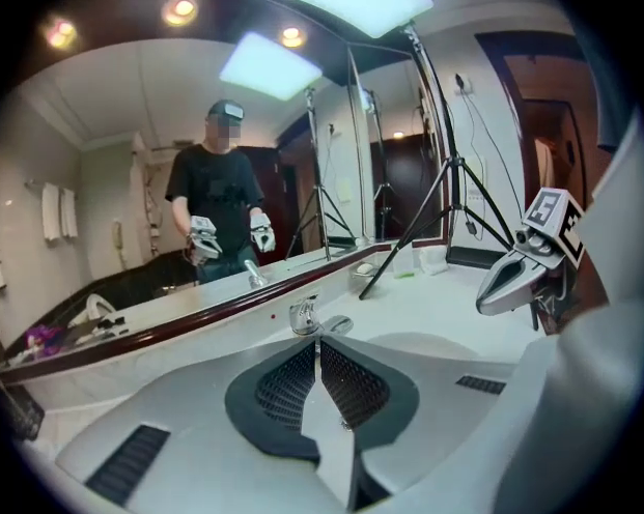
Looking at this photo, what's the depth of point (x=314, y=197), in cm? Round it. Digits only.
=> 78
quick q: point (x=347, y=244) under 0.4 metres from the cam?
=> no
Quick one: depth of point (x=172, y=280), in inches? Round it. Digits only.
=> 55
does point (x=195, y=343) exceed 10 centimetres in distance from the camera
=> yes
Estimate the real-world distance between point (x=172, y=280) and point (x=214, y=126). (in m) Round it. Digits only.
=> 1.70
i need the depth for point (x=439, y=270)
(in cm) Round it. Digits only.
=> 59
